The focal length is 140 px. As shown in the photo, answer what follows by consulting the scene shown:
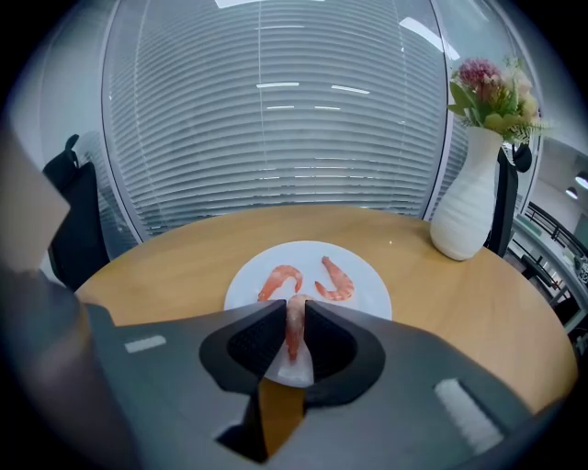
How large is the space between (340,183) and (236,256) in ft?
1.00

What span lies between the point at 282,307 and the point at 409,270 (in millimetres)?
168

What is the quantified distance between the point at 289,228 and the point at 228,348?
21.0 centimetres

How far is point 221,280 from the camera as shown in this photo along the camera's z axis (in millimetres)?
149

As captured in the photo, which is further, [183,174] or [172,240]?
[183,174]

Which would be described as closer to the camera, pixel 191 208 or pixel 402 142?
pixel 402 142

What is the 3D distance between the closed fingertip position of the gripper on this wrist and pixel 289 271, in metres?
0.05

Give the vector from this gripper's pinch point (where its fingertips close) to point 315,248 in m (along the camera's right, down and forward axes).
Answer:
(0.034, -0.033, 0.073)

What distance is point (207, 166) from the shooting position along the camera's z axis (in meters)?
0.30

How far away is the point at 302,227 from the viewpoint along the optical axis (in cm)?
24.7

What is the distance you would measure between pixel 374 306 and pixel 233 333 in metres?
0.12

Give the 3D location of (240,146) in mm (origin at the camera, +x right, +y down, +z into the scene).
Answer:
(-129, -204, 282)

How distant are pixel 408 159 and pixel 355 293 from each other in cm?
41.7

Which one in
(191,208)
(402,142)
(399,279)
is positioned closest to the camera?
(399,279)

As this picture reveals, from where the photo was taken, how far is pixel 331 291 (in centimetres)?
12.7

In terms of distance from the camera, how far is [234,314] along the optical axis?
0.07 metres

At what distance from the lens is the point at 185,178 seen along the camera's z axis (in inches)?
12.14

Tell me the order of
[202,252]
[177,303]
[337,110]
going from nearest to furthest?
[177,303]
[202,252]
[337,110]

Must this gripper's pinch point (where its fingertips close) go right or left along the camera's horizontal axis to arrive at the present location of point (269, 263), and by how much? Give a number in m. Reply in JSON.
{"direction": "left", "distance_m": 0.023}

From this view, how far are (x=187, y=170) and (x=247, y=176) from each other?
17.1 centimetres

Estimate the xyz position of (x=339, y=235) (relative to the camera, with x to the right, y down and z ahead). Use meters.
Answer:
(0.073, 0.004, 0.222)

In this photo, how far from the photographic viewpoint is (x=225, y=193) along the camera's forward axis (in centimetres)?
34.3

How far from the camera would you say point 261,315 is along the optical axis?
0.247 feet

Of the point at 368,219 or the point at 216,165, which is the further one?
the point at 216,165

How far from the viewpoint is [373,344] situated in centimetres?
4.4

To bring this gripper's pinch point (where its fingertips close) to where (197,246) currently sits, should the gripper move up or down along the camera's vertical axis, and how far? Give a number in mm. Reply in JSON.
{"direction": "up", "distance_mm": 31}

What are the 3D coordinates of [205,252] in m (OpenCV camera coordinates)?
(-0.138, 0.030, 0.190)
